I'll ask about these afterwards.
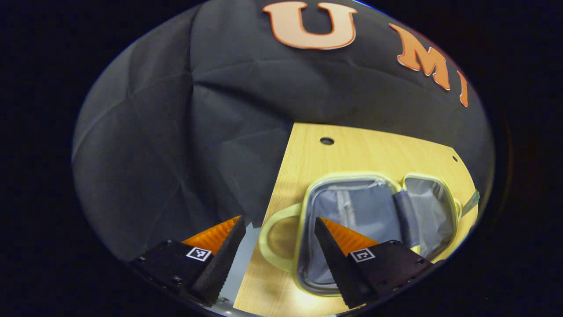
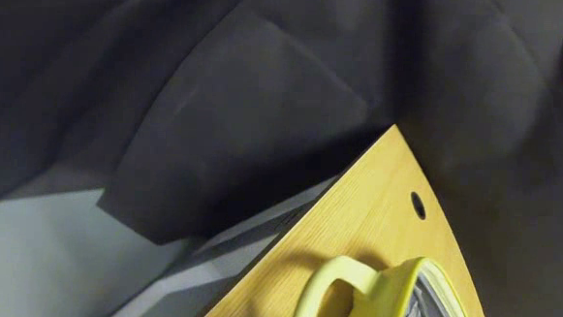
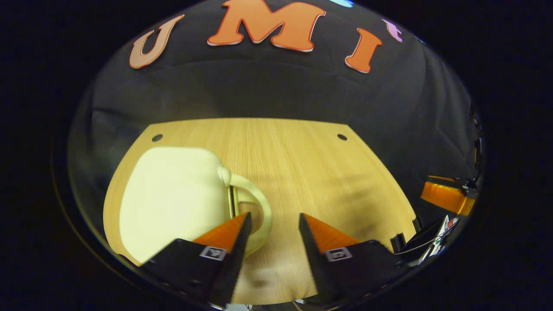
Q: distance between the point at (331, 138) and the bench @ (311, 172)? It comes to 278 mm.
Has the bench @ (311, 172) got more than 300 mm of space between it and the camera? yes
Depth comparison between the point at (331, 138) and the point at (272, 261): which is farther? My answer is the point at (331, 138).
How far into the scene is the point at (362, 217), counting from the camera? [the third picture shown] Maybe 323 mm.
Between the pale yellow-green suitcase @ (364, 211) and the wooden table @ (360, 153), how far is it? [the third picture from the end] Best guess: 272 mm.
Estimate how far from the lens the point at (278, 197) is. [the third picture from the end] 299 mm or so.
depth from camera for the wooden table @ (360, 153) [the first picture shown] Roughly 437 mm from the viewpoint.
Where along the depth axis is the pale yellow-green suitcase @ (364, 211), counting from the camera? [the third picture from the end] Close to 235 mm.
